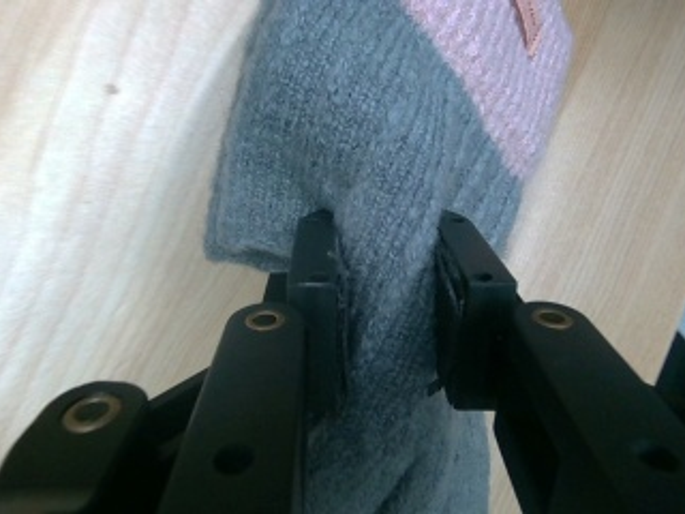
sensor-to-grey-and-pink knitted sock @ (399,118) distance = 9.9 centimetres
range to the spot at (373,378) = 9.0 centimetres
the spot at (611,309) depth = 18.1 centimetres
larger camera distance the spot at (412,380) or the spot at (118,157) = The spot at (118,157)
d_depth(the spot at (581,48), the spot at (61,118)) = 2.7 centimetres
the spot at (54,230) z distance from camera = 15.8 centimetres
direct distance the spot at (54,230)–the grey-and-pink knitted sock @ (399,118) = 12.7 centimetres
